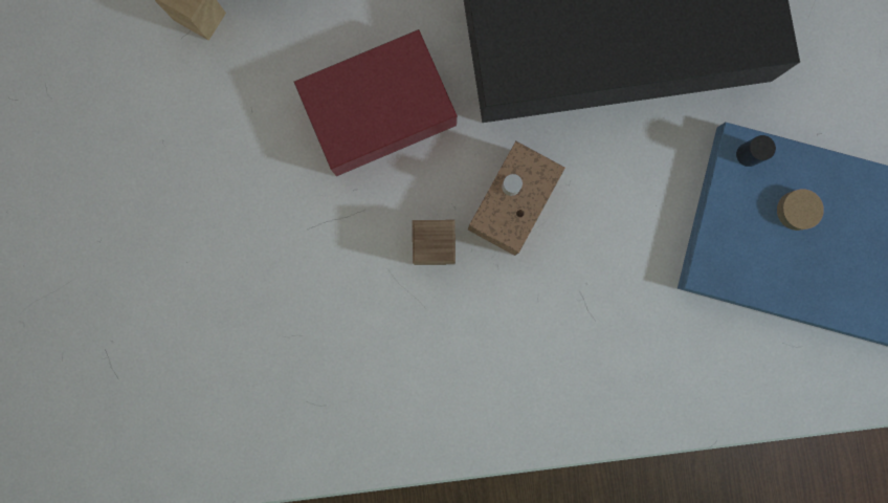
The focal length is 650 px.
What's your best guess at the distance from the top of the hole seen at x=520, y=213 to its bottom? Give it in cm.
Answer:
0.6
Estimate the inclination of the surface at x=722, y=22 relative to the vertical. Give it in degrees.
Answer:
90
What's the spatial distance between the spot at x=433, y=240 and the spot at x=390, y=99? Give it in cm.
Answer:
9.6
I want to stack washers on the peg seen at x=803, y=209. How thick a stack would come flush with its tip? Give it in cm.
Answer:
0.8
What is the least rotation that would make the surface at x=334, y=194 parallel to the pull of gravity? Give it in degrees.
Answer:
90
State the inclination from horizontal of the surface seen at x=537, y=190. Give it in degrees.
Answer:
0
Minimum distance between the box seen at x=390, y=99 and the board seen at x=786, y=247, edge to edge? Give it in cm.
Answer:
17.1
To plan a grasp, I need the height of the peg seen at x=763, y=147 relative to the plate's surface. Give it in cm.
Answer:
1.9
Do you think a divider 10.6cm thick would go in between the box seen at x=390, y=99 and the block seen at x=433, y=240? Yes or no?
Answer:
no
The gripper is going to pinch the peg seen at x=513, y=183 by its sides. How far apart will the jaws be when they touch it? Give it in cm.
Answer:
1.2
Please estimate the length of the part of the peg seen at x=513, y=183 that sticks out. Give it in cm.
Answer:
1.2
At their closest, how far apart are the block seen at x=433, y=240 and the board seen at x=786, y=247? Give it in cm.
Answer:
15.0
